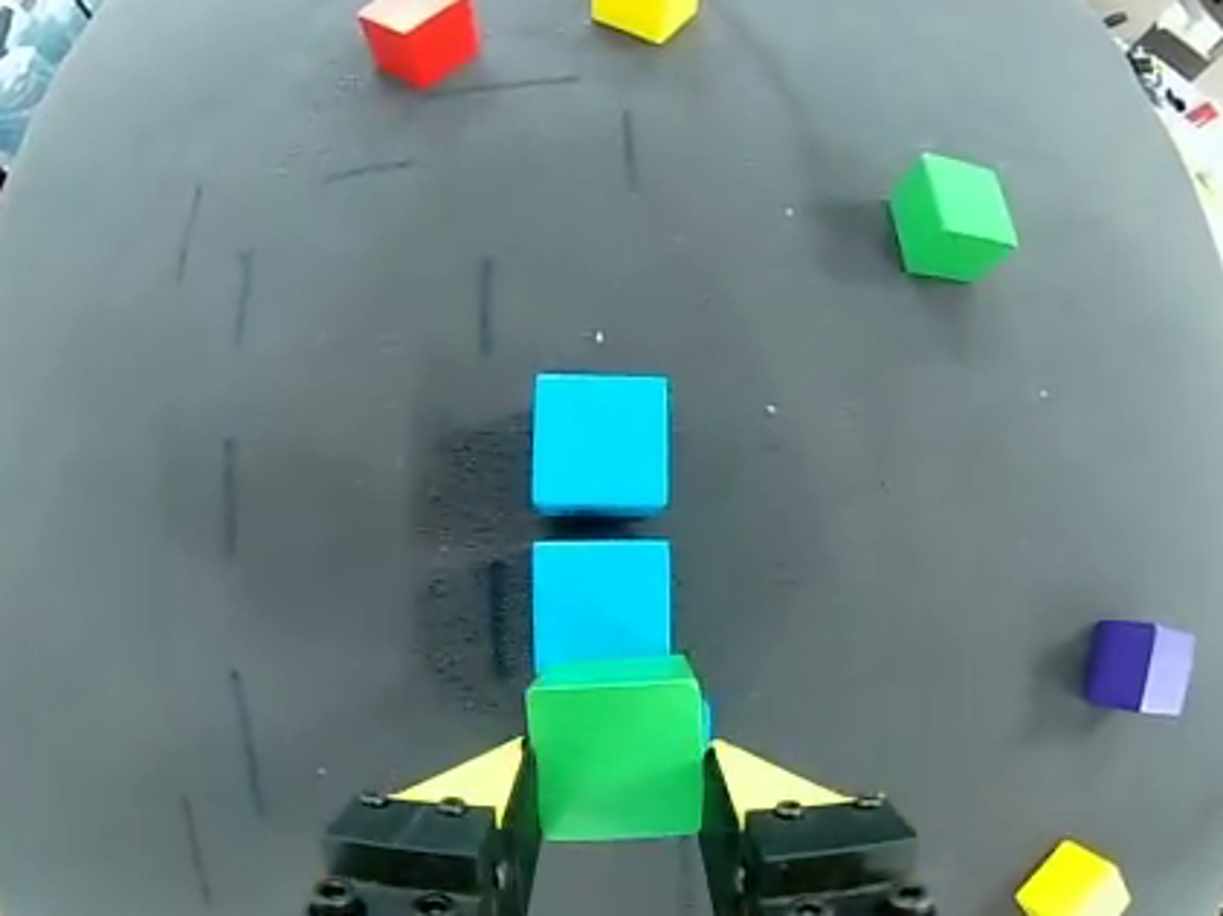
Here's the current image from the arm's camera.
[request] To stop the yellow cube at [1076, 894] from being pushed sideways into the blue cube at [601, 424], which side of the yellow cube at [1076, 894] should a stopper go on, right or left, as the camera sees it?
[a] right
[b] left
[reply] [b] left
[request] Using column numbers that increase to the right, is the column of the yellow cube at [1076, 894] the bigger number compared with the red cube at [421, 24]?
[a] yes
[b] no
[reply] [a] yes
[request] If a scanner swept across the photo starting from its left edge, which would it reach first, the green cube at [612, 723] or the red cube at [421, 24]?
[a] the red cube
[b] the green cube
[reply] [a] the red cube
